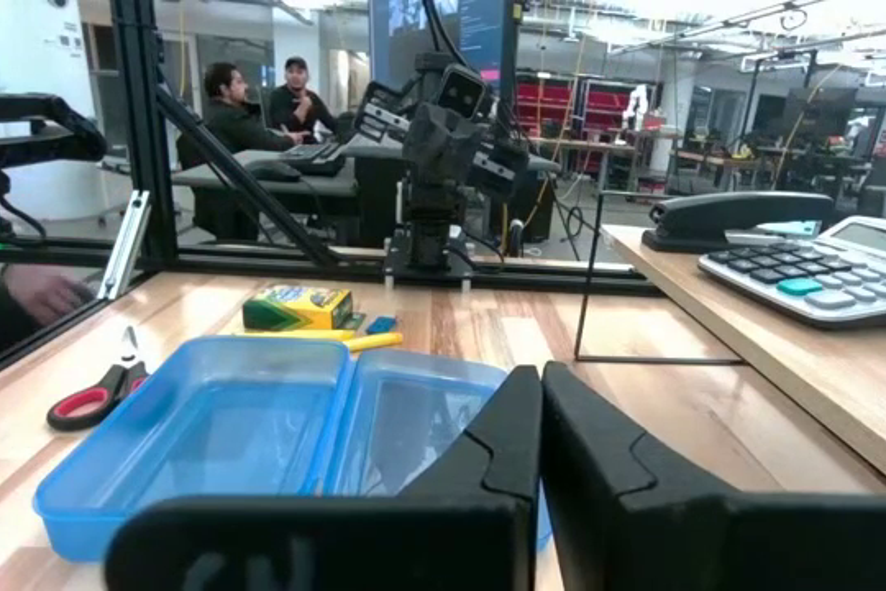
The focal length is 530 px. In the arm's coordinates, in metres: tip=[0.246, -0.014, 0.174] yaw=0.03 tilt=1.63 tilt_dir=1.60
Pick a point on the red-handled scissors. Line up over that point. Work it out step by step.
Red-handled scissors: at (99, 396)
Going straight down, the gripper lands: below the image
Gap right in the image ≈ -0.288 m
Gap up in the image ≈ 0.262 m
Image right, in the arm's axes = (cos(yaw), sin(yaw)) = (cos(0.03), sin(0.03)) = (1.000, 0.030)
Image up, in the arm's axes = (-sin(yaw), cos(yaw)) = (-0.030, 1.000)
Move = gap right * image right + gap up * image up = -0.288 * (1.000, 0.030) + 0.262 * (-0.030, 1.000) = (-0.296, 0.253) m
Goal = tip + move = (0.246, -0.014) + (-0.296, 0.253) = (-0.050, 0.239) m
Length of the move = sqrt((-0.296)^2 + 0.253^2) = 0.389 m
Lined up before moving (within 0.02 m)? 0.389 >= 0.02, so no
